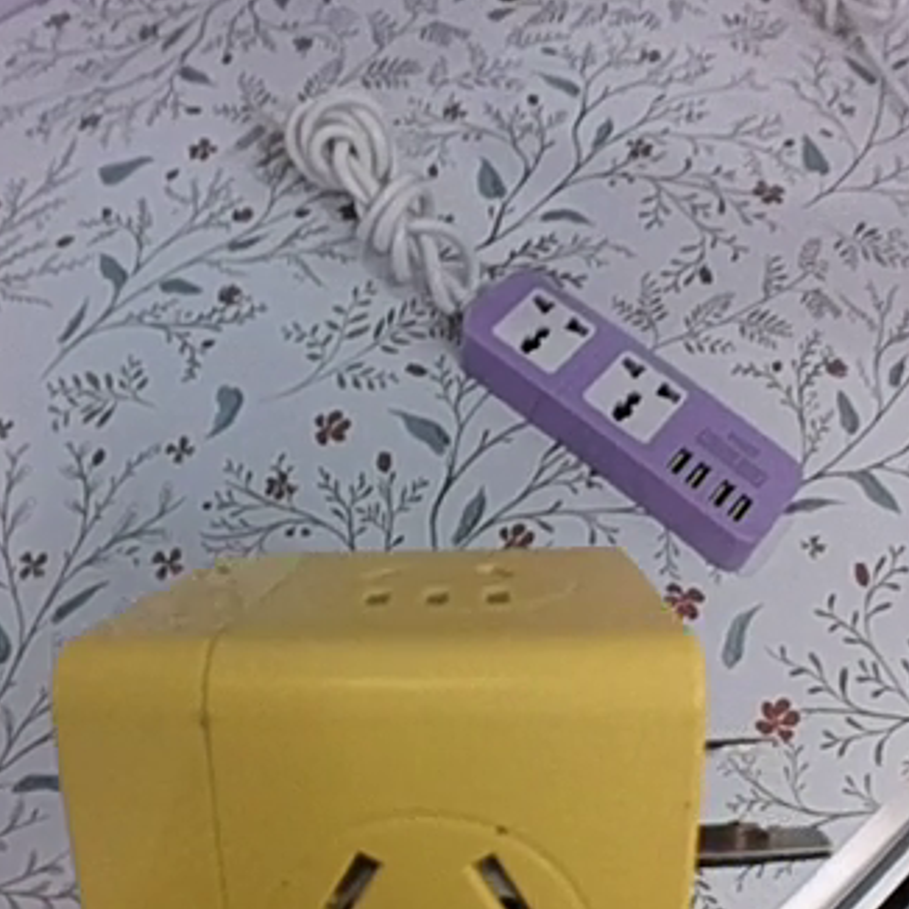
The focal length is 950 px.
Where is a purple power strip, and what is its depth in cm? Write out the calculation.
Location: (581, 380)
Opposite edges: (586, 461), (663, 362)
Size in pixels = √((663 − 586)² + (461 − 362)²) = 125 px
True size ≈ 5.5 cm
Distance from the camera = focal length × true size ÷ size in pixels = 950 × 5.5 ÷ 125 = 41.8 cm
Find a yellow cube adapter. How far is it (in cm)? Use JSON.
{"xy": [383, 790], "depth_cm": 7.9}
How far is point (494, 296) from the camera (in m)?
0.41
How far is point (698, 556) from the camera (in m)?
0.39
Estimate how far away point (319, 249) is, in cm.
45.9
